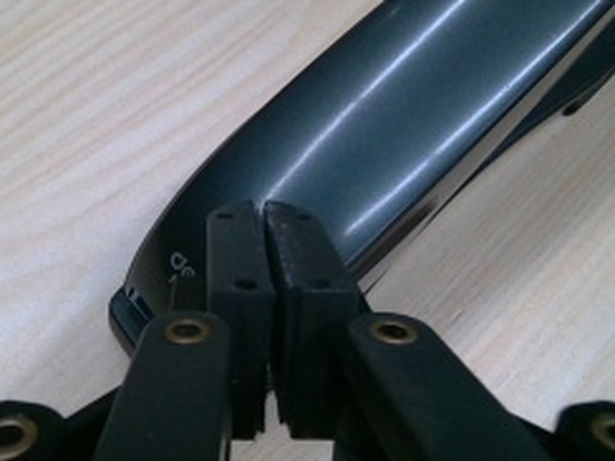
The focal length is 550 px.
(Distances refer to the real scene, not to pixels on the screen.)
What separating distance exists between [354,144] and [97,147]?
101 mm

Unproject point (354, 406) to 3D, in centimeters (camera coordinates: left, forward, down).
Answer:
(-0.6, 7.9, 2.5)

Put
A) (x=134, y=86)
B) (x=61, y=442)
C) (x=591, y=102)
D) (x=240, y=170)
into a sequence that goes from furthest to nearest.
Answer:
(x=591, y=102), (x=134, y=86), (x=240, y=170), (x=61, y=442)

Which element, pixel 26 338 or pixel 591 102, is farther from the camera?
pixel 591 102

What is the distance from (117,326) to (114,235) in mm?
38

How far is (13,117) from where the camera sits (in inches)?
7.10

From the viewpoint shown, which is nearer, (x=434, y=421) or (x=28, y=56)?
(x=434, y=421)

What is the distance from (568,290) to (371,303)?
6.7 centimetres

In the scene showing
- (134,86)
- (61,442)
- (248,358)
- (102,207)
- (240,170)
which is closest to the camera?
(61,442)

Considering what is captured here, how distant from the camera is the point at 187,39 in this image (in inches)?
8.23

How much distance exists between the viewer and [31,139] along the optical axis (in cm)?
17.8

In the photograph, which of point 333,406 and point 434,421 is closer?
point 434,421

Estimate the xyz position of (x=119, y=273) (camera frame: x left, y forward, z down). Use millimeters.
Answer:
(59, 165, 13)

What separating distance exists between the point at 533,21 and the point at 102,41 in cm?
14.8

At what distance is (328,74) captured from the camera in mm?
126

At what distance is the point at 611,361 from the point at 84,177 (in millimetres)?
179

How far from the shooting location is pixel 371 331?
0.077 m

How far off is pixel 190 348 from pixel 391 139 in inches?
2.87

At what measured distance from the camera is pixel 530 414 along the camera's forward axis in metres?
0.172

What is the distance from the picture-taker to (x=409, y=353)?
73mm

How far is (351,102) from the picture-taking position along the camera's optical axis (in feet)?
0.408

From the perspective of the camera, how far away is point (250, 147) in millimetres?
110

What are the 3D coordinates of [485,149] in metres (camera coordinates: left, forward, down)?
(-0.037, 0.125, -0.017)
